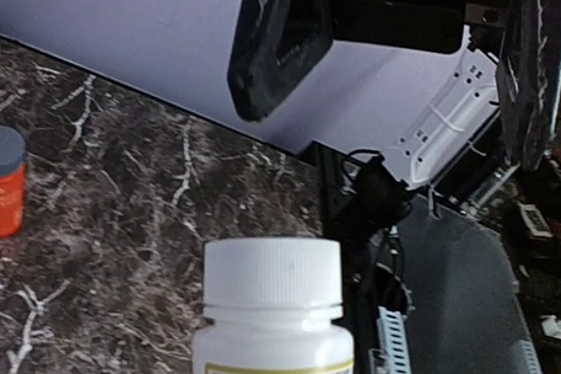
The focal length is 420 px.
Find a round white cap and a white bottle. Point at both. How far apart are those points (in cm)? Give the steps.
Round white cap: pixel (284, 272), depth ≈ 8.0 cm
White bottle: pixel (273, 364), depth ≈ 7.1 cm
Difference across the image ≈ 1.6 cm
Depth difference = 8.0 − 7.1 = 0.9 cm
Distance = √(difference across the image² + depth difference²) = √(1.6² + 0.9²) = 1.8 cm
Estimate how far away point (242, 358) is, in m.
0.073
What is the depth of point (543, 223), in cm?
286.1
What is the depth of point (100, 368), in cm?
33.9
